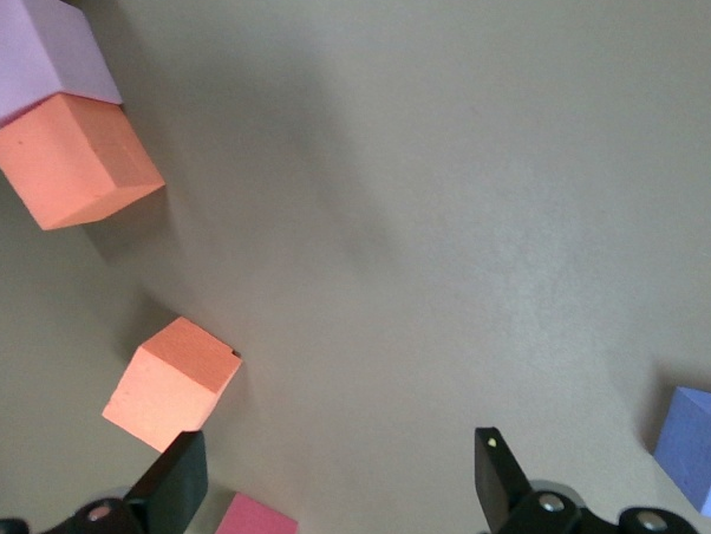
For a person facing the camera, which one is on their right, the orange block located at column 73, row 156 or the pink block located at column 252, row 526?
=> the orange block
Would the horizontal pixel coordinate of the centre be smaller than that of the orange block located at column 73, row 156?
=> no
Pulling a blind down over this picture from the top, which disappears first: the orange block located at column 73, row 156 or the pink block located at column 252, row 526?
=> the orange block
